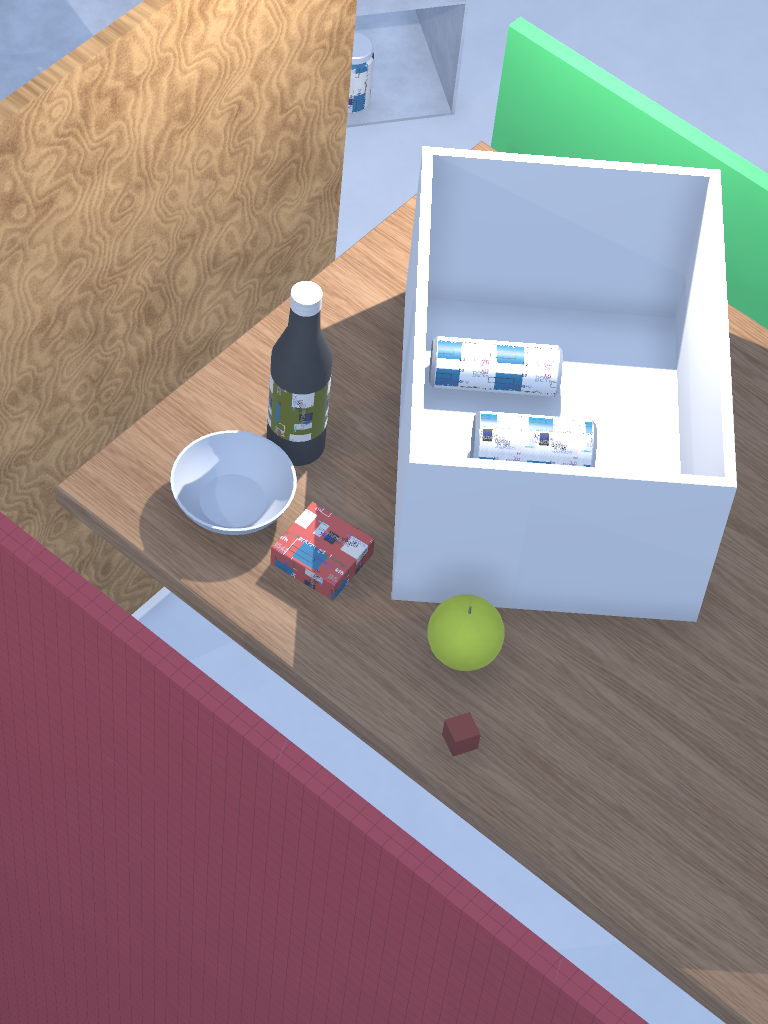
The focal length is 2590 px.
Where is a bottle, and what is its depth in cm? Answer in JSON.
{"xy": [300, 379], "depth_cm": 250.8}
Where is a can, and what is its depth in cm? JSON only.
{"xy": [534, 439], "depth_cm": 257.6}
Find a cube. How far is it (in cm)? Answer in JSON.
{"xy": [461, 734], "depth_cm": 241.4}
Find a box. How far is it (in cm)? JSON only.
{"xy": [322, 551], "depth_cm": 252.4}
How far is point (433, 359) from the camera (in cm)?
265.1
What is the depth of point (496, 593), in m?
2.515
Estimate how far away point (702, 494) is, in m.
2.374
